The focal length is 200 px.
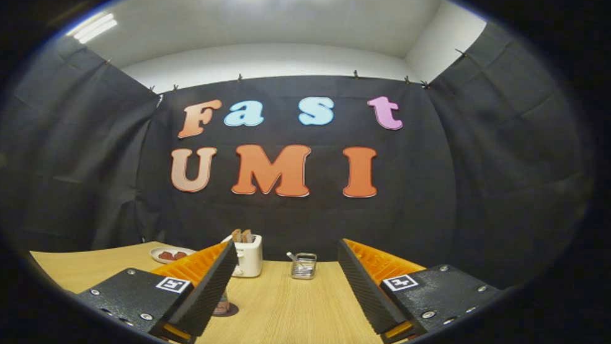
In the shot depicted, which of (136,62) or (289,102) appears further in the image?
(136,62)

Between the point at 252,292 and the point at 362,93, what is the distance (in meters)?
1.23

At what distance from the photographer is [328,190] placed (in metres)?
0.96

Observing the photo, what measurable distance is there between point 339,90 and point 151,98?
4.179ft

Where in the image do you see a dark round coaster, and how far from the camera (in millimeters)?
[233,311], 380 millimeters

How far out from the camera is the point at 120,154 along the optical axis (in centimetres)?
81.0

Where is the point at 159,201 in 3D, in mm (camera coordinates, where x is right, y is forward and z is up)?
(-867, 972, -205)

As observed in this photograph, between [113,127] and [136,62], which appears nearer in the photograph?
[113,127]

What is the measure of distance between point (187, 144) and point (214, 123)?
218 mm

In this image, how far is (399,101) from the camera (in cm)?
107.9

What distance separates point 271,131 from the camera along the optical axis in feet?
3.36

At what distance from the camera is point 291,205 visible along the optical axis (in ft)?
3.12

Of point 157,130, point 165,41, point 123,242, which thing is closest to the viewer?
point 123,242

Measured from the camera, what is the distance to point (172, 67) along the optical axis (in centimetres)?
149.7

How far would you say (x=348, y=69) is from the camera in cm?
161.1

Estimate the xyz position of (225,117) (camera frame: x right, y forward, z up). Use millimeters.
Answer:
(-448, 1052, 362)

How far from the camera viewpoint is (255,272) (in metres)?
0.62

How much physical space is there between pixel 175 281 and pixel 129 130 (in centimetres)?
133.8
